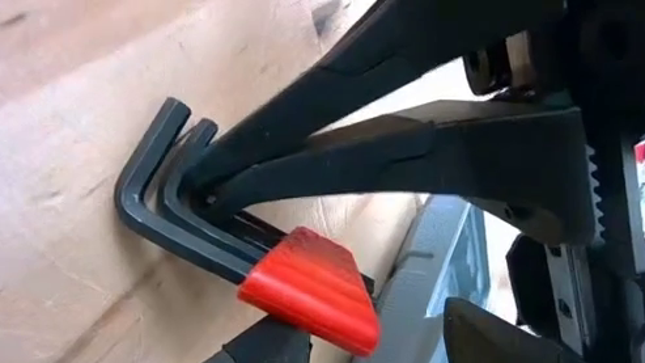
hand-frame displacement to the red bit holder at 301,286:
Left: 0.7 inches, then up: 0.5 inches, then back: 0.3 inches
